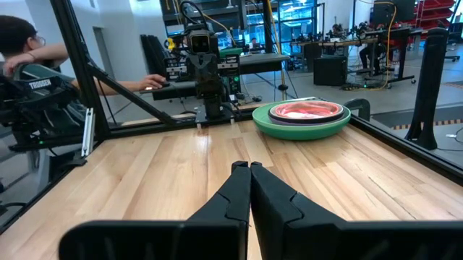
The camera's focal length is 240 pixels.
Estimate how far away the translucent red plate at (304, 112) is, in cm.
57.0
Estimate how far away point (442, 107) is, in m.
2.987
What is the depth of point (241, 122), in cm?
73.9
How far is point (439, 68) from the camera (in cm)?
189.5
